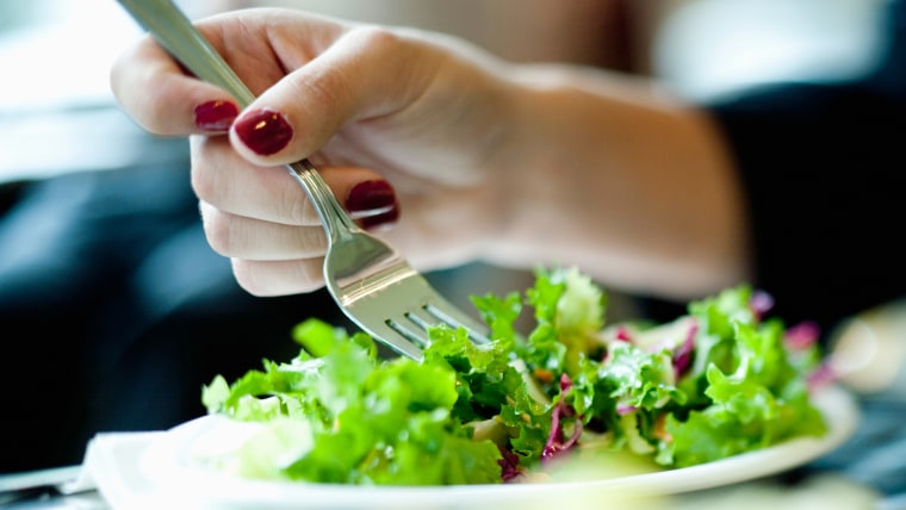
Along whichever side is longest, how long is the leafy greens at (x=522, y=392)? [cm] Digits only.
Answer: 18.8
Work out whether the plate rim at (x=490, y=492) or the leafy greens at (x=522, y=392) is the more distant one.
Answer: leafy greens
